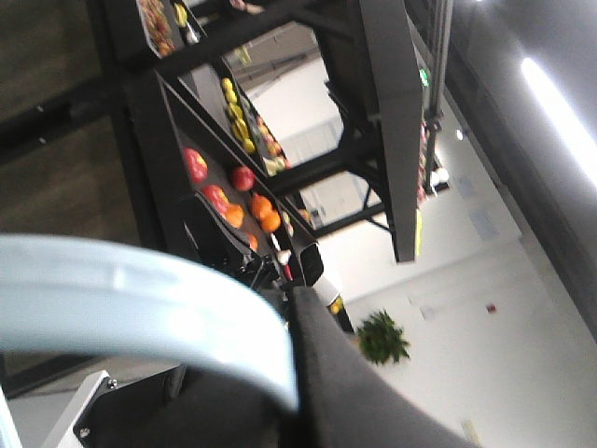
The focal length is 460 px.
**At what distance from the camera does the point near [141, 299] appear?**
Depth: 6 centimetres.

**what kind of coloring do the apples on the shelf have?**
they look mottled, with red and yellowish patches.

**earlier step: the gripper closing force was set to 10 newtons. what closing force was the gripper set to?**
it was set to 10 newtons.

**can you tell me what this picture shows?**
it's a tilted view of dark shelves holding fruit in a bright room with white walls, with a blurry pale blue curved thing up close and a green plant in the back.

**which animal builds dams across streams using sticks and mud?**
a beaver

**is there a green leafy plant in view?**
yes, there's a green leafy plant in the background.

